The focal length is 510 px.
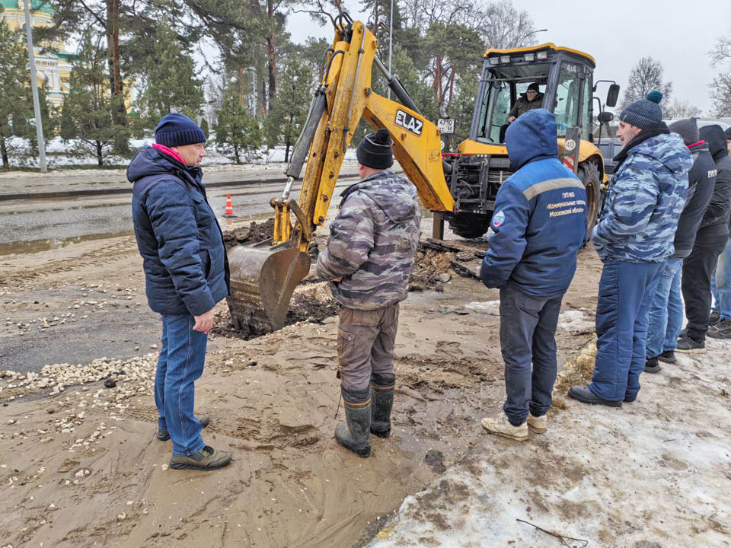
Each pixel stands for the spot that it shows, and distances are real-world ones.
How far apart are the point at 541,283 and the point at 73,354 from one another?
416 cm

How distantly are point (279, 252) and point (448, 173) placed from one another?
14.9 feet

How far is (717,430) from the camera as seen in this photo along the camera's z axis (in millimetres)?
3611

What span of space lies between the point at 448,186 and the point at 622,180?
16.6ft

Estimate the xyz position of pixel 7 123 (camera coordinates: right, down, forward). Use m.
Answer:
(-12.39, -5.20, 17.77)

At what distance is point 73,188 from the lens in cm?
1597

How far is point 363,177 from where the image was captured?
3.15 metres

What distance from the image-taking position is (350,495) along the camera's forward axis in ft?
9.61

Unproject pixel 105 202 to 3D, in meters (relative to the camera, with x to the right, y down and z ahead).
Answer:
(-7.17, -1.98, 14.16)

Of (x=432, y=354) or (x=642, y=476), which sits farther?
(x=432, y=354)

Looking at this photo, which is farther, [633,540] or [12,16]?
[12,16]

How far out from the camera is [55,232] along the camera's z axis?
10156mm

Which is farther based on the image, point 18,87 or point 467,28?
point 467,28

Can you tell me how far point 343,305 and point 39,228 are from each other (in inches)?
386

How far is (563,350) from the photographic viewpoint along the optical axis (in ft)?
16.7

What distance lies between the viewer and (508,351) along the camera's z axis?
3336mm

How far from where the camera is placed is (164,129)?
110 inches

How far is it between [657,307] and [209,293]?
12.2 ft

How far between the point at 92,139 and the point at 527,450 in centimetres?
2149

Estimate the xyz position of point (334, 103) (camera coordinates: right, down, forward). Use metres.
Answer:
(-0.30, -1.64, 4.93)

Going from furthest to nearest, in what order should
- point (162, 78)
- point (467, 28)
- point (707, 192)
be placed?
point (467, 28) → point (162, 78) → point (707, 192)

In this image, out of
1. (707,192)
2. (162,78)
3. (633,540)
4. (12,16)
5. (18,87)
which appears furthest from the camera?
(12,16)

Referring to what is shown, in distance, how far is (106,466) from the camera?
3049 millimetres
